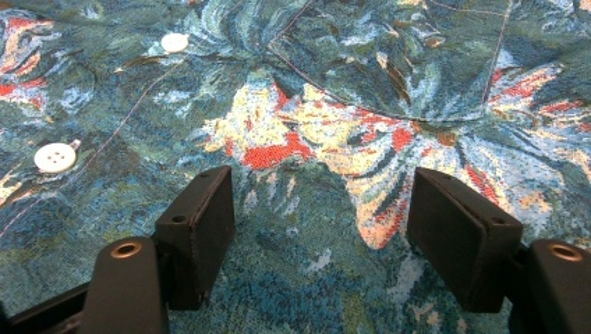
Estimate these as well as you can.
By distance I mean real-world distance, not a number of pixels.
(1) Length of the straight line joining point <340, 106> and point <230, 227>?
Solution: About 7.0 centimeters.
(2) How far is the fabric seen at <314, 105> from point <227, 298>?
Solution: It comes to 8.2 centimeters.
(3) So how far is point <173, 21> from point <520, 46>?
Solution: Roughly 17.5 centimeters.
